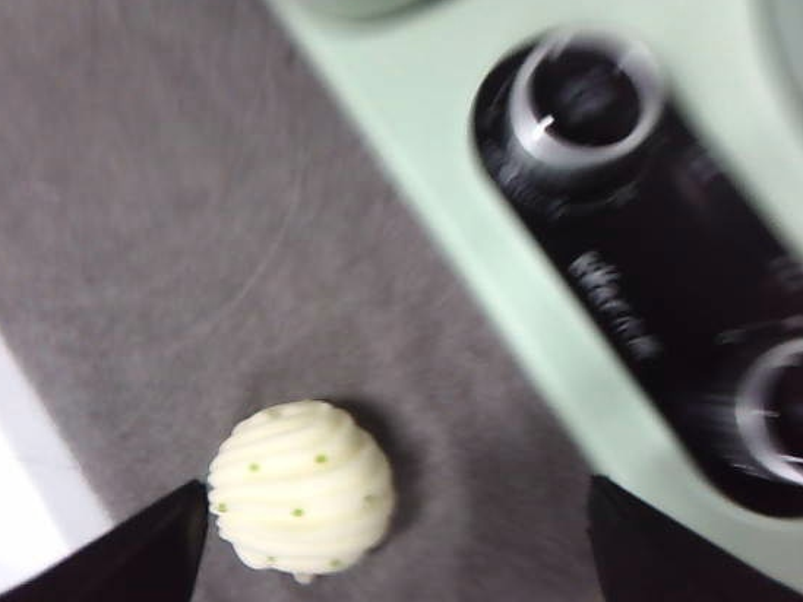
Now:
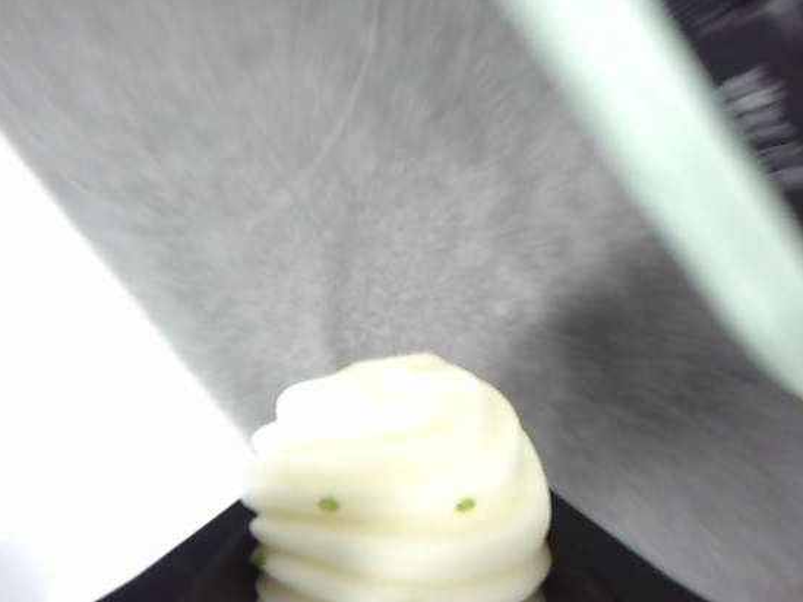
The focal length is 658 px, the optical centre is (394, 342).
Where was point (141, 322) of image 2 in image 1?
[55, 438]
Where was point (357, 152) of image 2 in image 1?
[276, 292]
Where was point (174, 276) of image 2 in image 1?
[94, 396]
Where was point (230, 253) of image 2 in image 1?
[149, 377]
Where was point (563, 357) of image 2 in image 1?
[461, 495]
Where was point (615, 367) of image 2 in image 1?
[510, 508]
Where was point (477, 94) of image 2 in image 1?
[387, 248]
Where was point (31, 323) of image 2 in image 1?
out of view
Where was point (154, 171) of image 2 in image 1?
[88, 298]
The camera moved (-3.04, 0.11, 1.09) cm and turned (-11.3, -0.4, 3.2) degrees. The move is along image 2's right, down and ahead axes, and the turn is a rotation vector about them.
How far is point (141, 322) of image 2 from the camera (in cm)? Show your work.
In image 1: (55, 438)
Lens distortion: small
With the camera's turn undone = (55, 438) rotated by (11.3, 0.4, -3.2) degrees = (67, 326)
Shift in x = 67 − 141 = -74 px
Pixels from centre = 67 − 394 = -327 px
Depth = (focal length × move right − pixels from centre × move ahead) / shift = (658 × (-3.04) − (-327) × 1.09) / (-74) = (-2000.32 − (-356.43)) / (-74) = -1643.89 / (-74) = 22.2 cm
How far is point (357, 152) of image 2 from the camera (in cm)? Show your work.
In image 1: (276, 292)
Lens distortion: small
With the camera's turn undone = (276, 292) rotated by (11.3, 0.4, -3.2) degrees = (270, 165)
Shift in x = 270 − 357 = -87 px
Pixels from centre = 270 − 394 = -124 px
Depth = (focal length × move right − pixels from centre × move ahead) / shift = (658 × (-3.04) − (-124) × 1.09) / (-87) = (-2000.32 − (-135.16)) / (-87) = -1865.16 / (-87) = 21.4 cm
